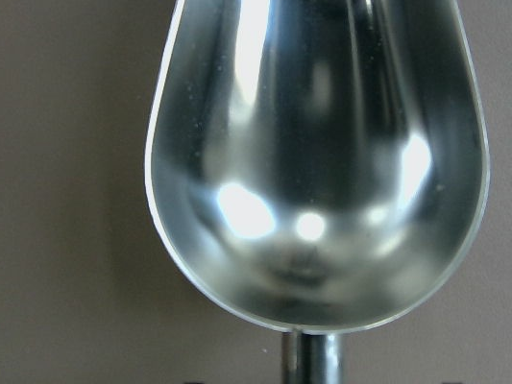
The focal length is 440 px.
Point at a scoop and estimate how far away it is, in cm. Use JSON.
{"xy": [316, 154], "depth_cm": 14.5}
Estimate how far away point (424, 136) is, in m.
0.145
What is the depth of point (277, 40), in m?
0.146
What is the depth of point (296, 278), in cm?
13.1
